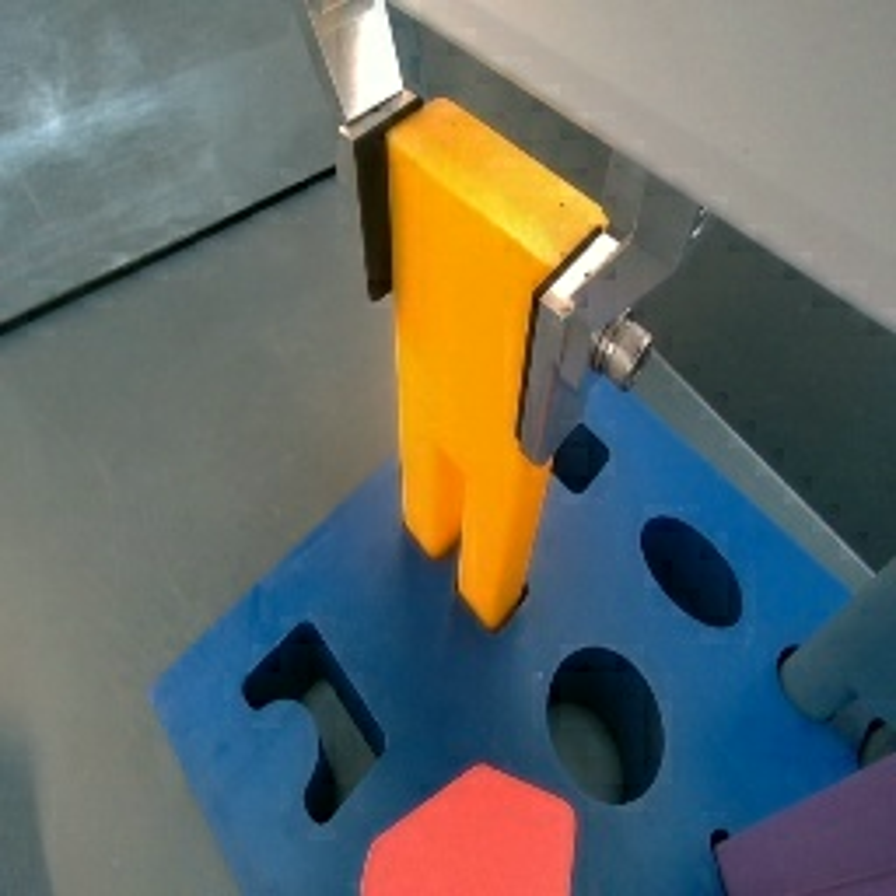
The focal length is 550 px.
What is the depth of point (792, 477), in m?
0.316
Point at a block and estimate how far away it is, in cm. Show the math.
Pixel: (491, 831)
Opposite edges: (390, 831), (575, 831)
Size in pixels = 575 - 390 = 185 px
True size: about 4.8 cm
Depth = focal length * true size / size in pixels = 550 * 4.8 / 185 = 14.3 cm
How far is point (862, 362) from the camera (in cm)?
27.6
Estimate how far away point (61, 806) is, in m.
0.229
